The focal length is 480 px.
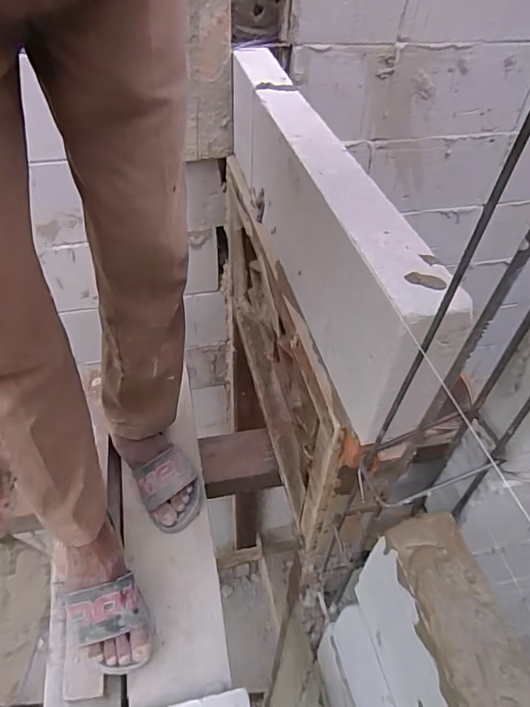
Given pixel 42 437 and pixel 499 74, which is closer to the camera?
pixel 42 437

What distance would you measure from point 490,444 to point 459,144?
3.166 feet

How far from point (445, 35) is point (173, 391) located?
95.0 cm

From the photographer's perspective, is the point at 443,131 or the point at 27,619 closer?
the point at 27,619

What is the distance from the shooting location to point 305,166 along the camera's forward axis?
0.62 m

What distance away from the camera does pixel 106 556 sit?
0.76 m

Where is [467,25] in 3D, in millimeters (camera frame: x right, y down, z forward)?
(434, -703, 1037)

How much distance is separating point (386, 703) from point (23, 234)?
2.296 feet

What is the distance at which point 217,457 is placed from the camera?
108.2 cm

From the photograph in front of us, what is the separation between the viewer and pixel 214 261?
1326 millimetres

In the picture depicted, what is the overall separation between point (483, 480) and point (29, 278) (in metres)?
0.57

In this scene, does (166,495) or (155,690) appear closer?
(155,690)

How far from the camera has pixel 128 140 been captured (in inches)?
21.04

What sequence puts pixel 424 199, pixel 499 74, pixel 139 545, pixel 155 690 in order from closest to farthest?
pixel 155 690 < pixel 139 545 < pixel 499 74 < pixel 424 199

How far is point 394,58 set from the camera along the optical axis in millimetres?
1042

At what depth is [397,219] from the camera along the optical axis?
1.721 ft

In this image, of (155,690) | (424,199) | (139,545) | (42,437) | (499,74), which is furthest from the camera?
(424,199)

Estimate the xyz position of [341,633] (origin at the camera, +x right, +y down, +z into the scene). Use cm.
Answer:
(11.8, 43.1, 74.4)

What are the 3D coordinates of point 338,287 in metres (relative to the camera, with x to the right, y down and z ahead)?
(0.083, -0.075, 0.548)

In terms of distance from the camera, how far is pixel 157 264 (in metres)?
0.66

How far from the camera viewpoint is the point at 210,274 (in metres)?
1.36

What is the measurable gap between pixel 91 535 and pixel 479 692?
564 millimetres

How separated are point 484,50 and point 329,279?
863 millimetres
